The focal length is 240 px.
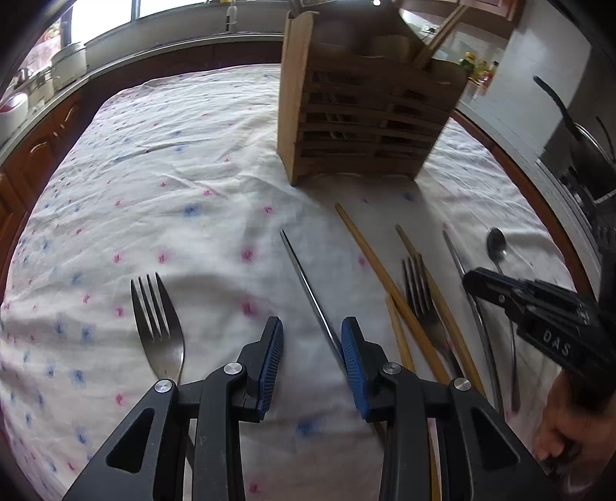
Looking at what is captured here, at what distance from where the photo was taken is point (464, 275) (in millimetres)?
160

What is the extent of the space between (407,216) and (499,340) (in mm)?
137

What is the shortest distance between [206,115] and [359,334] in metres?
0.304

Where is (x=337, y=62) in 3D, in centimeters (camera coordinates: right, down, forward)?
(1.6, -12.4, 10.6)

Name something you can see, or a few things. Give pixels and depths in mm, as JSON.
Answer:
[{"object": "white flowered tablecloth", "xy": [173, 173], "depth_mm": 174}, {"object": "steel fork", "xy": [158, 328], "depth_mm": 109}, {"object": "thin steel chopstick", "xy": [308, 289], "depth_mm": 141}]

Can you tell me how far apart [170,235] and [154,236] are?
0.042ft

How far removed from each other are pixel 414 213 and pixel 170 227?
20.0cm

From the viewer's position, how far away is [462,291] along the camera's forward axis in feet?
0.529

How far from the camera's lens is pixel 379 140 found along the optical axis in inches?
6.84

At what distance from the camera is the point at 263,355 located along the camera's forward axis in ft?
0.270

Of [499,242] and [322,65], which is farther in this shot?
[499,242]

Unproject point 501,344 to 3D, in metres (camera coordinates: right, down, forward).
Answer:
(0.156, 0.067, 0.141)

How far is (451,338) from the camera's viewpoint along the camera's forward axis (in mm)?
137

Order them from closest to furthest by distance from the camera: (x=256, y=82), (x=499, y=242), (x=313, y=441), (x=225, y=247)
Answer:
1. (x=313, y=441)
2. (x=225, y=247)
3. (x=499, y=242)
4. (x=256, y=82)

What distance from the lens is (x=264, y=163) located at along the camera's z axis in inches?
7.69

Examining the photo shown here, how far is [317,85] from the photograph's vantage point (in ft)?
0.392

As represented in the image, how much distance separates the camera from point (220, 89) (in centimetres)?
29.5

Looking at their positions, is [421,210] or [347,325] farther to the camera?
[421,210]
